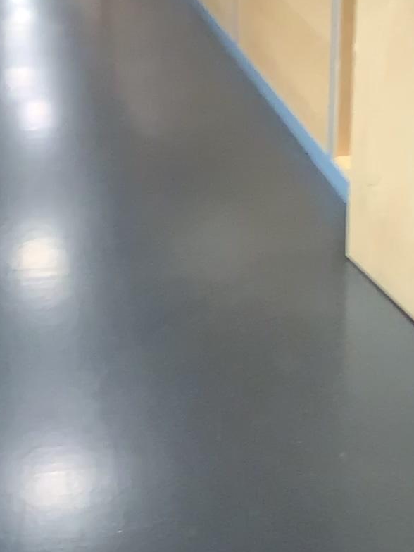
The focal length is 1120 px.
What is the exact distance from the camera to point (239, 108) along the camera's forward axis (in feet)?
15.5

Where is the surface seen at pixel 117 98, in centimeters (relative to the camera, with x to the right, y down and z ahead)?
(-38, -76, 476)

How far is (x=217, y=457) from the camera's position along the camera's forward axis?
246 cm

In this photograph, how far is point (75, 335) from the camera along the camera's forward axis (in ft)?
9.60

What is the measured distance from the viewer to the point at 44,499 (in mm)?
2332

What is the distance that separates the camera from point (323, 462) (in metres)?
2.45

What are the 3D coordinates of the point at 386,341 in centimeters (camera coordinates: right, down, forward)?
(45, 16, 292)

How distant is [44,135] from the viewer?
4316 millimetres

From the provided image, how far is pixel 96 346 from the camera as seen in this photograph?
2880 millimetres

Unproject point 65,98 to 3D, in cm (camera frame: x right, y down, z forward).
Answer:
(-61, -76, 476)

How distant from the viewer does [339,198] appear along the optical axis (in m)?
3.53

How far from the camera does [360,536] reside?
88.0 inches
